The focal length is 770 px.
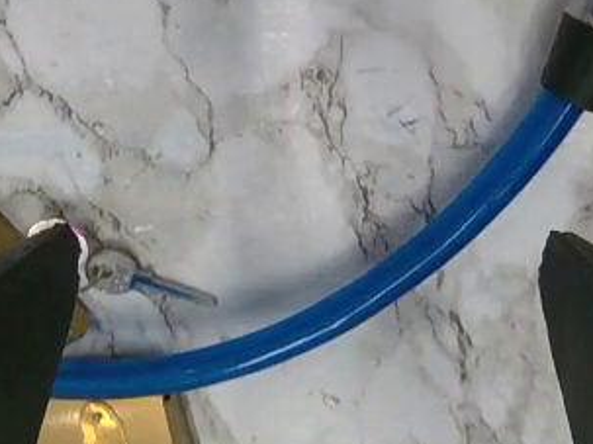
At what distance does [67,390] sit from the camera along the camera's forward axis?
0.878ft

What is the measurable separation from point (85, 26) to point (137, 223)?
66 millimetres

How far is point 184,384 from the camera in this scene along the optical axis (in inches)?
10.25

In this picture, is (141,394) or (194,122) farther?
(141,394)

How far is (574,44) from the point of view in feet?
0.632

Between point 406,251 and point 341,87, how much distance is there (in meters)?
0.054

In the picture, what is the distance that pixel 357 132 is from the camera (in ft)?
0.762

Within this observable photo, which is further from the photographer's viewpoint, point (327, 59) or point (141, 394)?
point (141, 394)

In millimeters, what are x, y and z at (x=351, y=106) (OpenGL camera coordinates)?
(17, 35, -228)

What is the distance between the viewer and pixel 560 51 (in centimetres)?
19.7

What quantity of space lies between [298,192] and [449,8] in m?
0.074

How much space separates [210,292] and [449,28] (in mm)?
119

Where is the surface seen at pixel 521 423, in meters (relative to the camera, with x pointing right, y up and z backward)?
(0.082, -0.073, -0.281)

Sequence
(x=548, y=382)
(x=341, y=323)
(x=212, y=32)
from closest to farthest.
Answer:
(x=212, y=32)
(x=341, y=323)
(x=548, y=382)

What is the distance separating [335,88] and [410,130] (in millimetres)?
26

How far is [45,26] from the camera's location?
226 mm

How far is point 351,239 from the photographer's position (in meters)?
0.251

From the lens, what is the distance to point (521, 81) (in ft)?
0.718

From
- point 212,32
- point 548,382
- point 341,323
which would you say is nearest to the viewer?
point 212,32

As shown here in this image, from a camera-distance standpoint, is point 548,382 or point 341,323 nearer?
point 341,323

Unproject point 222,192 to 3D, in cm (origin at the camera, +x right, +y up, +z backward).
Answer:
(-2.3, 1.0, -24.7)

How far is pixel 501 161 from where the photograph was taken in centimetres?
21.8

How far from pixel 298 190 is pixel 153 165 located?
0.046 m
